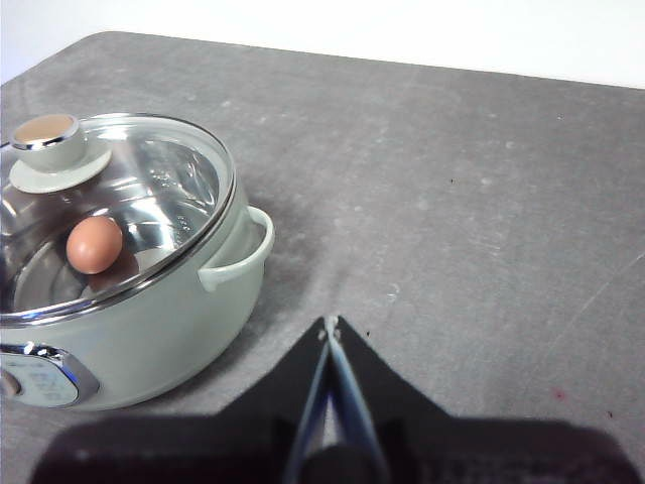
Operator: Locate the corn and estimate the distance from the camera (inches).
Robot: I can't see the corn here.
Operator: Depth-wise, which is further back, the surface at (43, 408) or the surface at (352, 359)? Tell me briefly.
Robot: The surface at (43, 408) is the more distant one.
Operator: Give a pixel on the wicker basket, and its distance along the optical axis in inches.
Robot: The camera can't see the wicker basket from here.
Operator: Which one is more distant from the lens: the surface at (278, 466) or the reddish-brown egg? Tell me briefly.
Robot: I'd go with the reddish-brown egg.
